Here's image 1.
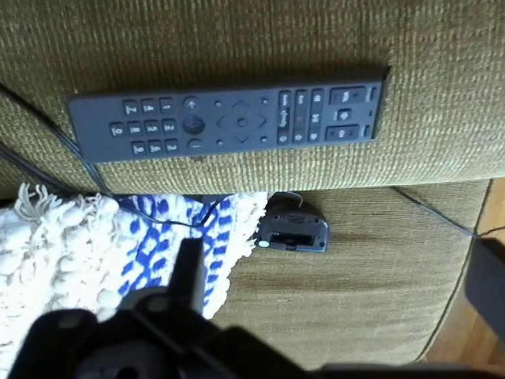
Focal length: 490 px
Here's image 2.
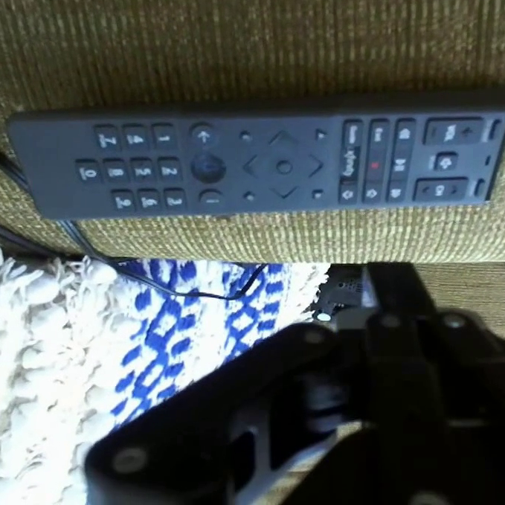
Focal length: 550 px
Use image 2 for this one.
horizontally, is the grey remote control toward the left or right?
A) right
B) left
A
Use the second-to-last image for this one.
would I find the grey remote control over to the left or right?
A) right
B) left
B
